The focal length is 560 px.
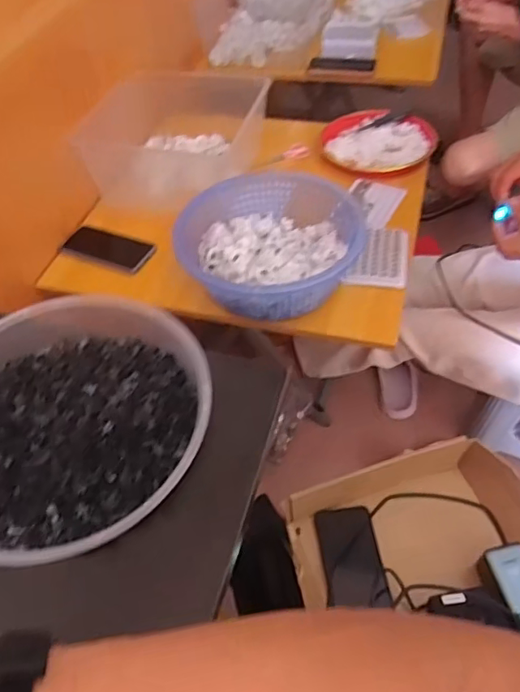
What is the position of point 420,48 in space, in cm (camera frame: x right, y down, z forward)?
(39.9, -74.1, 140.6)

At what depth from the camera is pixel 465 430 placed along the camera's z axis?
49.39 inches

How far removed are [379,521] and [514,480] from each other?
18.6 cm

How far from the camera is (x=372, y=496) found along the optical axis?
79.7 centimetres

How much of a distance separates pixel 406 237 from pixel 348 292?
164 mm

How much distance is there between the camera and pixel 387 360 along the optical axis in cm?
115.4

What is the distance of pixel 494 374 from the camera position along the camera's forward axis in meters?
1.011

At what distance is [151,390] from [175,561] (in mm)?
126

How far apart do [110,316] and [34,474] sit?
0.520 ft

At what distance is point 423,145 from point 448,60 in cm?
97.3

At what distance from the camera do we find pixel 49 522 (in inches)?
15.32

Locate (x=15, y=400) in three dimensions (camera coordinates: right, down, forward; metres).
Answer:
(-0.191, 0.043, 0.433)

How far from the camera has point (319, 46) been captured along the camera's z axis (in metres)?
1.403

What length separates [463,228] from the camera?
1.756 metres

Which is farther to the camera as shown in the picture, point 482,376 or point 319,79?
point 319,79

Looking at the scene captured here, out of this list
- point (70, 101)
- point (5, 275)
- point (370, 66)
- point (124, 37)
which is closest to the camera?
point (5, 275)

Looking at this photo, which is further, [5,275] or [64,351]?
[5,275]

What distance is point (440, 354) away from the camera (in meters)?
1.061

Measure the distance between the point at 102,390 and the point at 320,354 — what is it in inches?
32.84

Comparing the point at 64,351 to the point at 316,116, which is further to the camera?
the point at 316,116

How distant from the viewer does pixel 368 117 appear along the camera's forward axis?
1.198 meters

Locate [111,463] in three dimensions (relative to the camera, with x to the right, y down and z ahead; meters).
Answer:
(-0.107, 0.085, 0.403)

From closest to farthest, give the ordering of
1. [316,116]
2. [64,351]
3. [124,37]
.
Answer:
[64,351] < [124,37] < [316,116]
